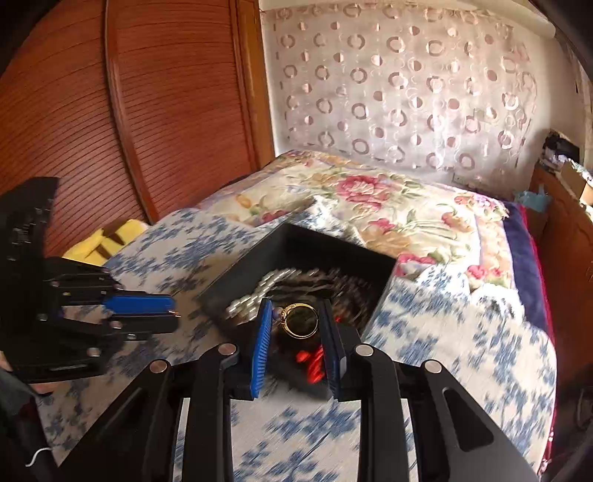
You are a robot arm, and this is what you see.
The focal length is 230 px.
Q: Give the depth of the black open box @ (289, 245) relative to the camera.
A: The distance from the camera to the black open box @ (289, 245) comes out to 10.0in.
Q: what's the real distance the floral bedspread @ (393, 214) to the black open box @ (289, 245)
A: The actual distance between the floral bedspread @ (393, 214) and the black open box @ (289, 245) is close to 28.8in.
